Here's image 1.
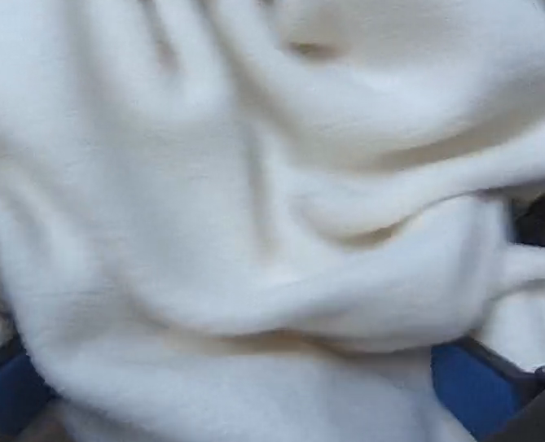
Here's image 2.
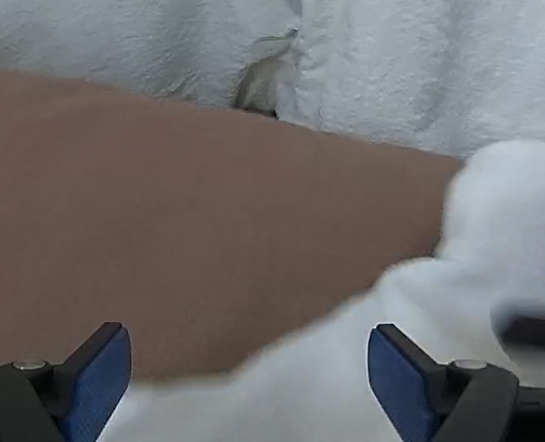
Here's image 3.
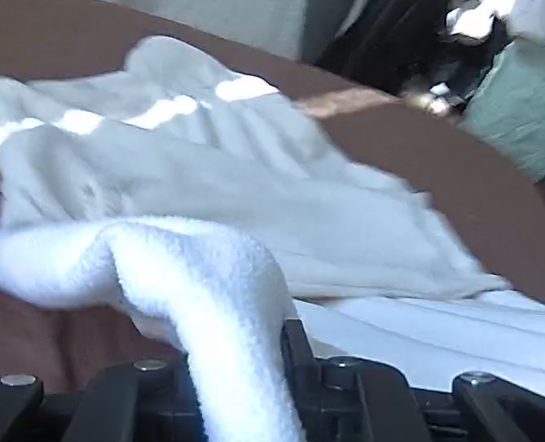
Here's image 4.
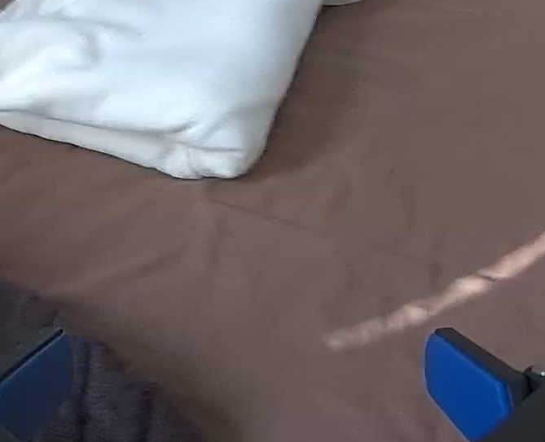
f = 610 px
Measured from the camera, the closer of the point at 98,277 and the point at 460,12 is the point at 98,277.
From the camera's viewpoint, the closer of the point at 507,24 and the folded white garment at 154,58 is the folded white garment at 154,58.
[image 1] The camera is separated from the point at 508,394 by 0.108 meters.
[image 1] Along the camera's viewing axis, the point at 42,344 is 0.109 meters out.
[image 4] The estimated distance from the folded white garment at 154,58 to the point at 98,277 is 0.150 meters.
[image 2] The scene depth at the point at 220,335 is 0.195 meters.
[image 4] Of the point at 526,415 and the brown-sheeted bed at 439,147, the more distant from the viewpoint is the brown-sheeted bed at 439,147.
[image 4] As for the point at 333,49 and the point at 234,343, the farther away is the point at 333,49.
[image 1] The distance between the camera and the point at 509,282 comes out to 0.126 meters.
